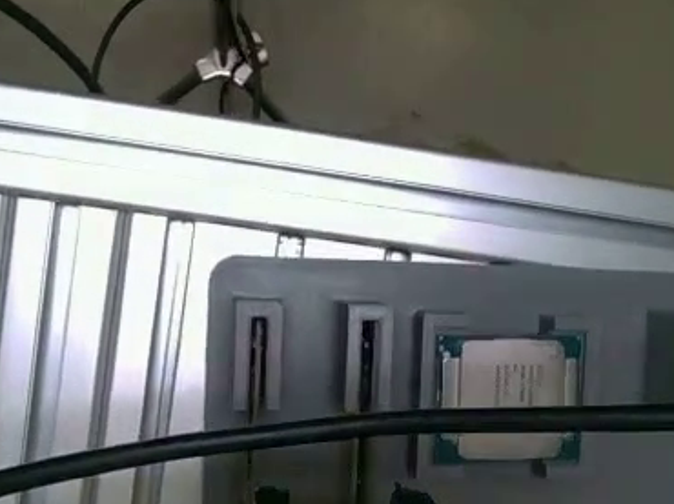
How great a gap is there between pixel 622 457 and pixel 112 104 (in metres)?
0.23

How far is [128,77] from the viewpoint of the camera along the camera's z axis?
1.04m

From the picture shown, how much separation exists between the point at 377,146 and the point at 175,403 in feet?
0.39

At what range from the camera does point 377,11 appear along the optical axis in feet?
3.75

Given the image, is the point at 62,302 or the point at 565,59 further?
the point at 565,59

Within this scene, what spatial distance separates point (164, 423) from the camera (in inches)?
9.88

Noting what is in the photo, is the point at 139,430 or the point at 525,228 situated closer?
the point at 139,430

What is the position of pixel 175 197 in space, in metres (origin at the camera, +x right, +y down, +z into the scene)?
(-0.057, -0.019, 0.253)

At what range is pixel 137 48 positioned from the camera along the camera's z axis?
3.440ft

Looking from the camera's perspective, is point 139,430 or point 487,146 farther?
point 487,146

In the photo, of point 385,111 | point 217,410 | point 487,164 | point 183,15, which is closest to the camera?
point 217,410

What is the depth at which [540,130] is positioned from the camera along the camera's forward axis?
3.862 ft

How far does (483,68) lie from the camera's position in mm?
1168

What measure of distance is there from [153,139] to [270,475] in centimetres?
12.5

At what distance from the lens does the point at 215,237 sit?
0.838ft

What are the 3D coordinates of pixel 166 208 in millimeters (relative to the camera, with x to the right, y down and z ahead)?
(-60, -15, 252)

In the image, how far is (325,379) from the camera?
0.25m

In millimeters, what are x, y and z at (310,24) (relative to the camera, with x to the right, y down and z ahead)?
(-42, -344, 1120)

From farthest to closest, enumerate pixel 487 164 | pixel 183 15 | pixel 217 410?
pixel 183 15
pixel 487 164
pixel 217 410

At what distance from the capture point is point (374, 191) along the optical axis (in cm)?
26.8

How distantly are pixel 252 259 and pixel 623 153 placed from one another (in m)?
1.08

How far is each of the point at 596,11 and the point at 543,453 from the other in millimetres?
1114

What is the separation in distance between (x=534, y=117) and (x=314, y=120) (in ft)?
1.16
